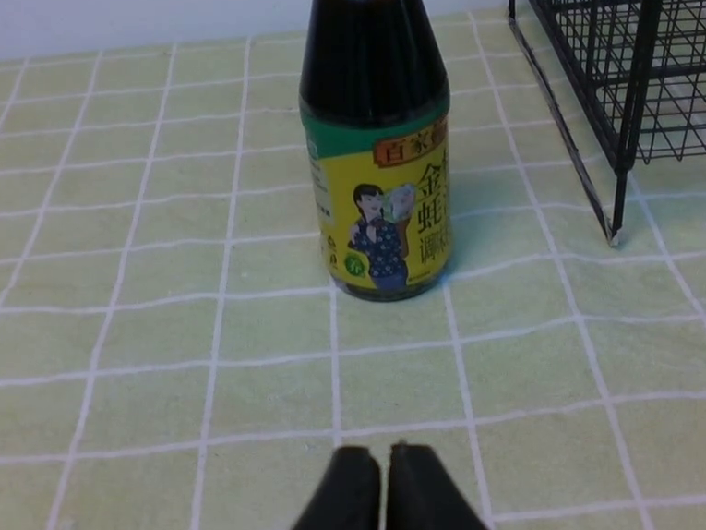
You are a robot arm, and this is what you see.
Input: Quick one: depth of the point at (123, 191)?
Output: 42.9cm from the camera.
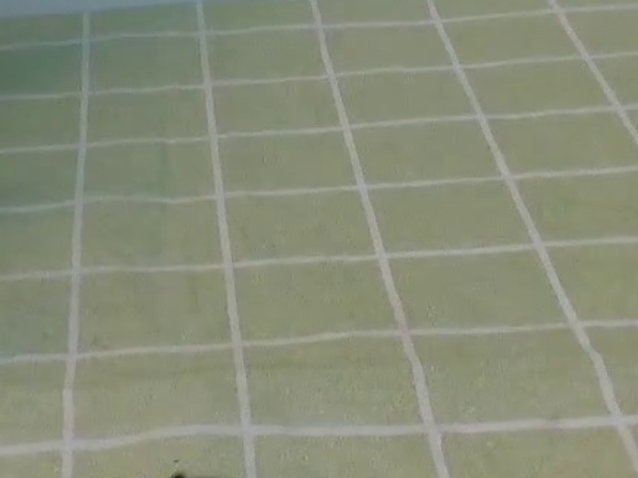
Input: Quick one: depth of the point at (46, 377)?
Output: 37.3cm from the camera.
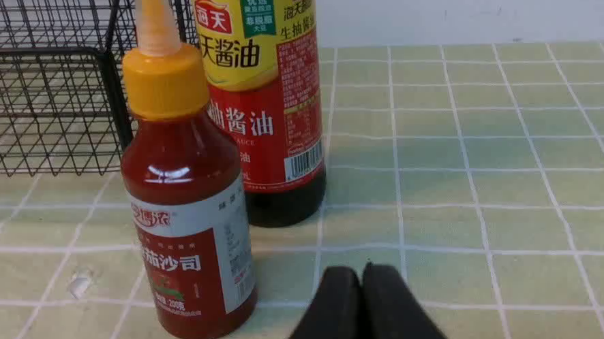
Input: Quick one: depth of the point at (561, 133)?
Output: 44.0cm from the camera.
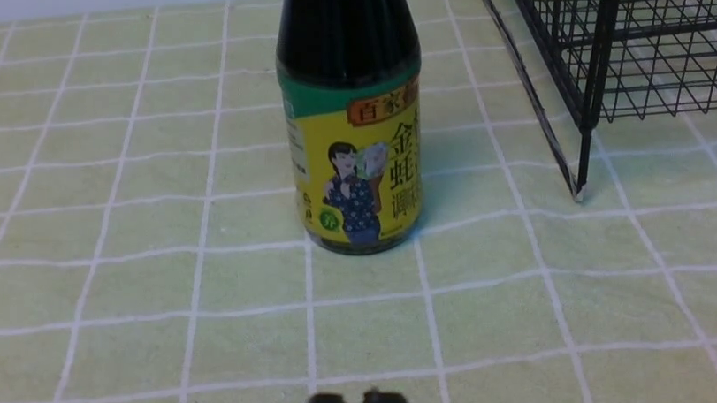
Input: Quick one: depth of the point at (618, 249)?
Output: 33.7cm from the camera.
